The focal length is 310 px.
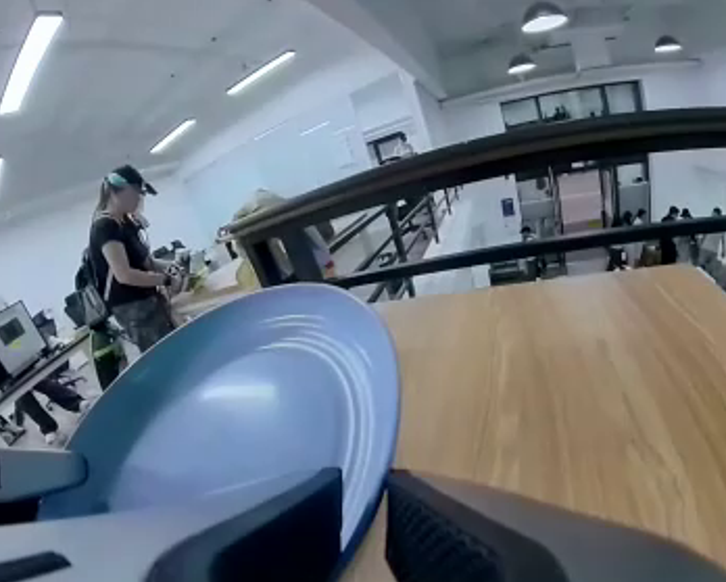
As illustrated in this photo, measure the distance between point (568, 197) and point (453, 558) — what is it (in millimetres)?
7387

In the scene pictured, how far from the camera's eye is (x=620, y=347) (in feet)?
1.01

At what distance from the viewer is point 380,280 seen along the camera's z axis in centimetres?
77.1

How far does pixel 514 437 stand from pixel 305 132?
5.47 m

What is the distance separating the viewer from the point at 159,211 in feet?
17.52

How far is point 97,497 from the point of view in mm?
146

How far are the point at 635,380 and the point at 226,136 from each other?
20.789 ft

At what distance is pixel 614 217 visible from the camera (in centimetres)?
527.7

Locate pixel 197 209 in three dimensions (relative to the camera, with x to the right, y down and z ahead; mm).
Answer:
(-3420, -1722, 6015)

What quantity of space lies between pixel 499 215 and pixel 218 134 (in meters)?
5.68

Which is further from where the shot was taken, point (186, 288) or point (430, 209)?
point (430, 209)

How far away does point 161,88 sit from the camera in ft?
13.22

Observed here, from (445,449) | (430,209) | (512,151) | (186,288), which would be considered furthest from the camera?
(430,209)

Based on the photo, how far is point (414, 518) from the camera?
7.6cm

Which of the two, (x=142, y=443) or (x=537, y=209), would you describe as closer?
(x=142, y=443)

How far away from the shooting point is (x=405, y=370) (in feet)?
1.38

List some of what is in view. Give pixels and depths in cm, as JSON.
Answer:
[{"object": "held plate", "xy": [243, 407], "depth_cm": 17.9}]

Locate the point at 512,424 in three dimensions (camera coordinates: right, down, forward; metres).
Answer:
(0.149, 0.132, 0.277)
